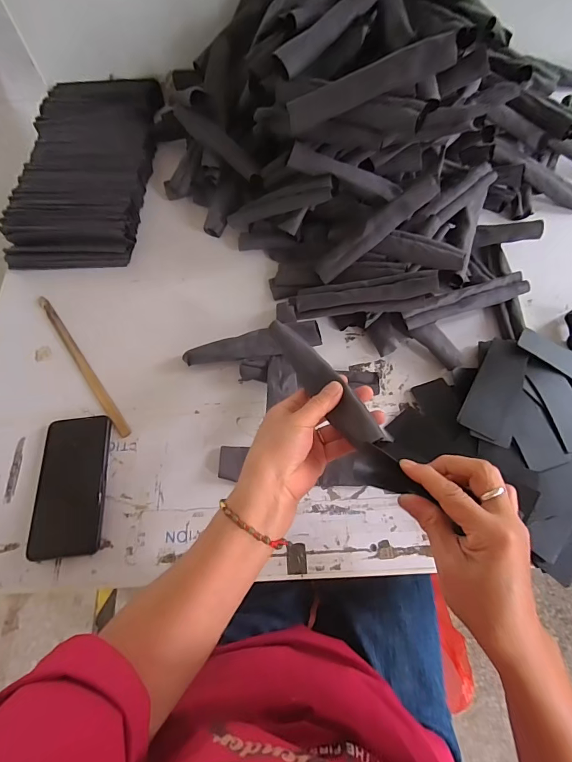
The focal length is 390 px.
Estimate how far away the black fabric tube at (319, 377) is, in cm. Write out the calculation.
Edge pixels: (273, 321), (372, 445)
Actual size parallel to the image plane: about 16.3 cm
Size in pixels = sqrt((372 - 273)^2 + (445 - 321)^2) = 159 px
Distance = focal length * actual size / size in pixels = 390 * 16.3 / 159 = 40.0 cm
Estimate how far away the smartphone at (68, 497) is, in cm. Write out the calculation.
Edge pixels: (75, 418), (61, 559)
Actual size parallel to the image plane: about 17.2 cm
Size in pixels = sqrt((75 - 61)^2 + (559 - 418)^2) = 142 px
Distance = focal length * actual size / size in pixels = 390 * 17.2 / 142 = 47.2 cm
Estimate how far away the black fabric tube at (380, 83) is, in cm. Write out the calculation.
Edge pixels: (288, 119), (456, 44)
Actual size parallel to the image plane: about 20.5 cm
Size in pixels = sqrt((456 - 288)^2 + (119 - 44)^2) = 184 px
Distance = focal length * actual size / size in pixels = 390 * 20.5 / 184 = 43.5 cm
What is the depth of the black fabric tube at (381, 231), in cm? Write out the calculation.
Edge pixels: (318, 277), (435, 179)
Actual size parallel to the image plane: about 20.7 cm
Size in pixels = sqrt((435 - 318)^2 + (277 - 179)^2) = 153 px
Distance = focal length * actual size / size in pixels = 390 * 20.7 / 153 = 52.8 cm
